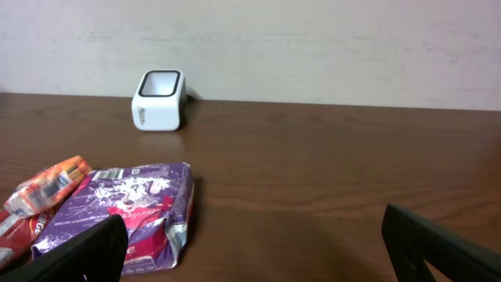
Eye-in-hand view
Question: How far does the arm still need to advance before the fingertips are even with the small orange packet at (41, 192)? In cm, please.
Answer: 14.2 centimeters.

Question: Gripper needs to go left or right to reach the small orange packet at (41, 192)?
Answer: Hmm, left.

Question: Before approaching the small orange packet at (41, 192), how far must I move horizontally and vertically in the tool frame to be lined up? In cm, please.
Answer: The gripper should go 21.6 centimeters to the left and 8.7 centimeters down.

